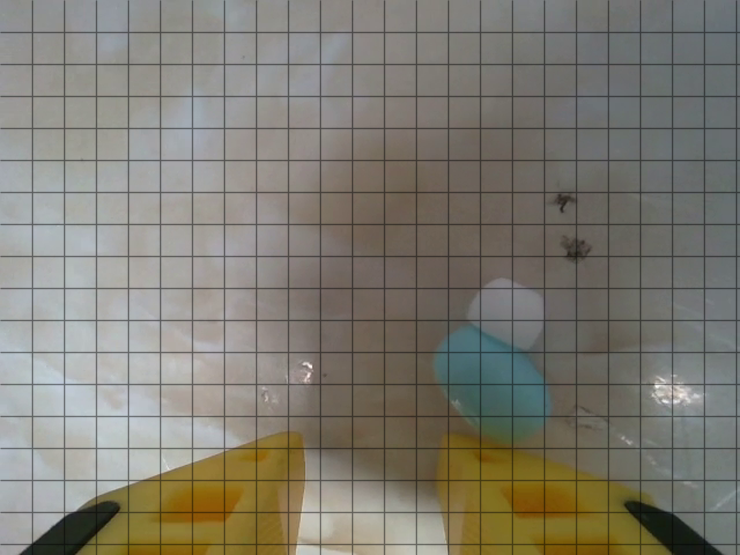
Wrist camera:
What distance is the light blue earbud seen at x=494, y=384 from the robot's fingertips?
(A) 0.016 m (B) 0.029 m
(B) 0.029 m
